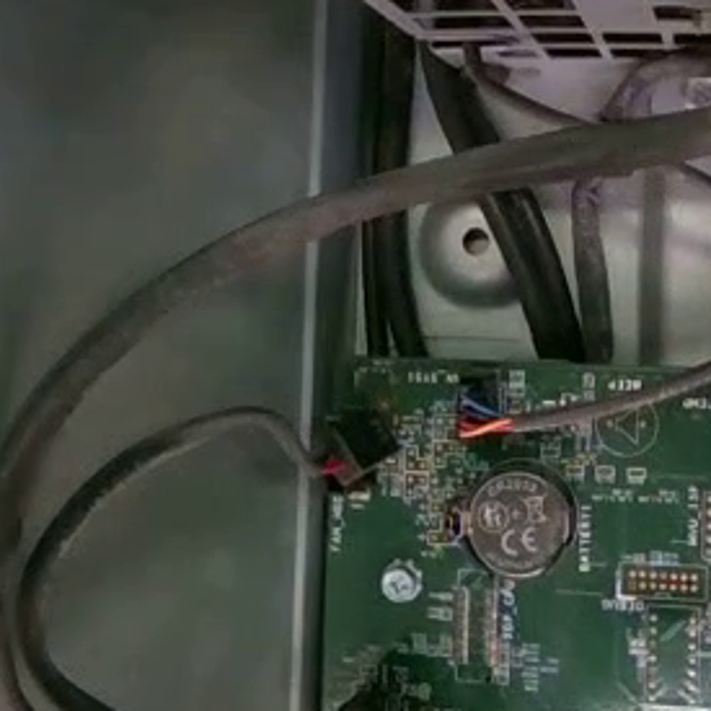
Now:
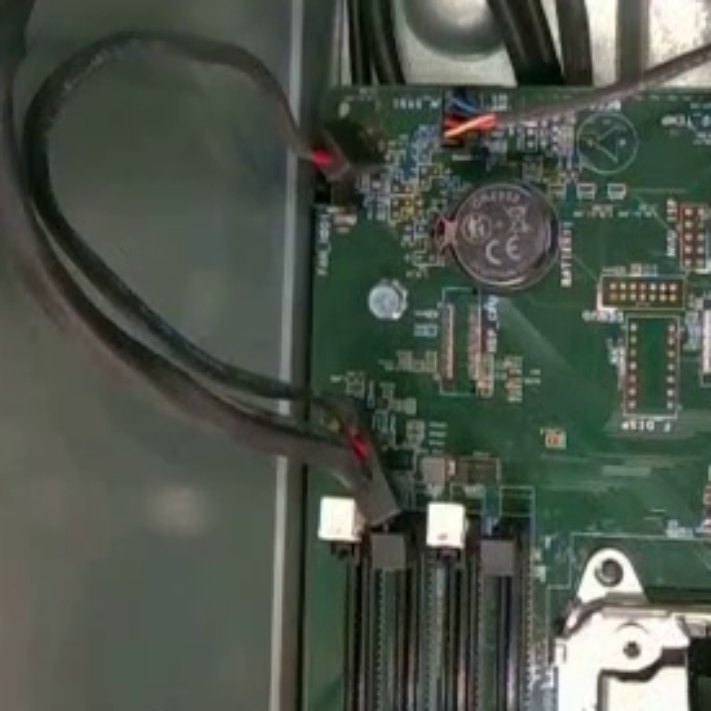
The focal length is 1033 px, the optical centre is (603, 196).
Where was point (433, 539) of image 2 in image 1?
out of view
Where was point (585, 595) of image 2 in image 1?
out of view
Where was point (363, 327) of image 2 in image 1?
[376, 609]
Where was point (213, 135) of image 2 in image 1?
[222, 462]
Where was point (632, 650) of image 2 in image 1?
out of view
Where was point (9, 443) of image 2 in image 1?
out of view
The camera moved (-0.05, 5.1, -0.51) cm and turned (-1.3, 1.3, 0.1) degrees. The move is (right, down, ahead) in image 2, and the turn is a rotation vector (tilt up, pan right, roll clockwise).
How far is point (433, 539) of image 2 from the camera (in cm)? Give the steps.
In image 1: out of view, so can't triangulate
Depth by eye ≈ 18.9 cm
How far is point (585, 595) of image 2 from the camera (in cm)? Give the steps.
In image 1: out of view, so can't triangulate
Depth by eye ≈ 20.3 cm
